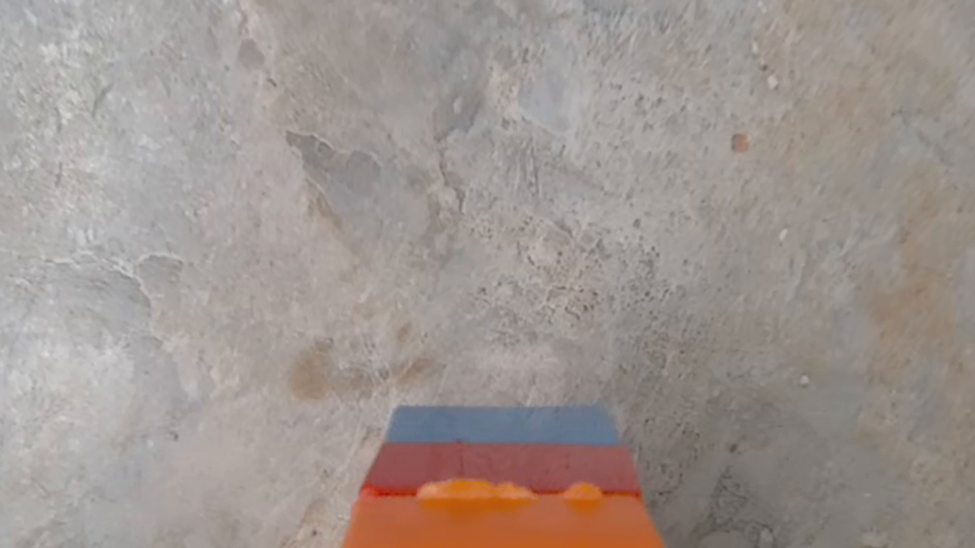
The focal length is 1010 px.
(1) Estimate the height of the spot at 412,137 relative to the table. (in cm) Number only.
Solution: 0.0
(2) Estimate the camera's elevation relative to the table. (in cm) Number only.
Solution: 20.8
